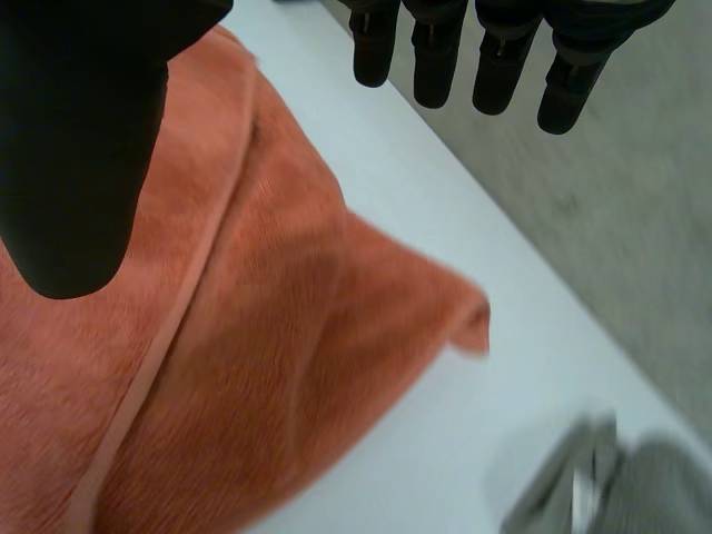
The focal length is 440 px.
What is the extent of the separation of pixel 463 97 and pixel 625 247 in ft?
0.994

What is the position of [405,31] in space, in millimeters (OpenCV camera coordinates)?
(83, -361, 680)

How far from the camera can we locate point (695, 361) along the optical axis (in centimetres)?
53.3

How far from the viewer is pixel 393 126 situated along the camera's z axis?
0.588 meters

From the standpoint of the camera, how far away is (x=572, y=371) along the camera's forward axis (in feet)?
1.449

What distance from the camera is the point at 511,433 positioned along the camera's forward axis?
12.77 inches

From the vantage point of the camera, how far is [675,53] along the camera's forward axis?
48.1cm

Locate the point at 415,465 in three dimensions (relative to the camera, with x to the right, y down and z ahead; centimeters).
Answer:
(3.8, 12.3, 26.4)

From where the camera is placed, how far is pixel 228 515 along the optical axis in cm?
17.9

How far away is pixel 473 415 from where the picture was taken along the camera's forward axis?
12.32 inches

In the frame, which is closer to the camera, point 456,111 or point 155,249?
point 155,249

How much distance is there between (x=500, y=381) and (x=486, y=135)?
402 millimetres

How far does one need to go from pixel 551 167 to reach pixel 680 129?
143 millimetres

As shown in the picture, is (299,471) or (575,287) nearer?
(299,471)

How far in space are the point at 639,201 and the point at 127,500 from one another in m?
0.594

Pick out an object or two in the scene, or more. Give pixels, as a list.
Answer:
- orange cloth [257,368]

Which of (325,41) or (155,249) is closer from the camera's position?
(155,249)

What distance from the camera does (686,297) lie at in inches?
20.60
